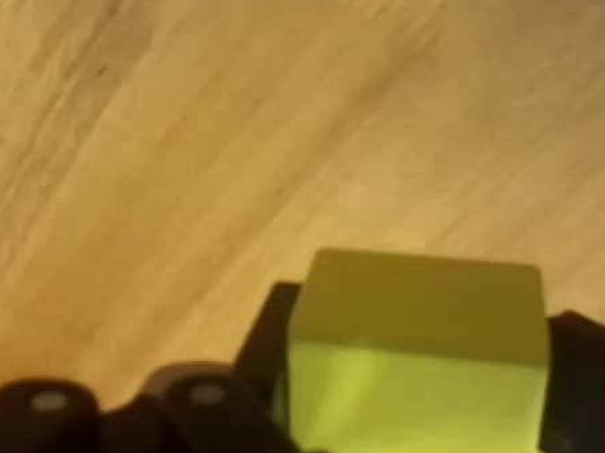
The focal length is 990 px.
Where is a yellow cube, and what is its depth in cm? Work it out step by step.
Position in the image: (414, 427)
Edge pixels: (286, 354), (546, 390)
Apparent size = √((546 − 286)² + (390 − 354)²) = 262 px
Actual size ≈ 3.5 cm
Distance = focal length × actual size / apparent size = 990 × 3.5 / 262 = 13.2 cm
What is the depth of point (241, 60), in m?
0.21
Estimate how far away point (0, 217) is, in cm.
23.9
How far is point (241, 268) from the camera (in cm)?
24.5
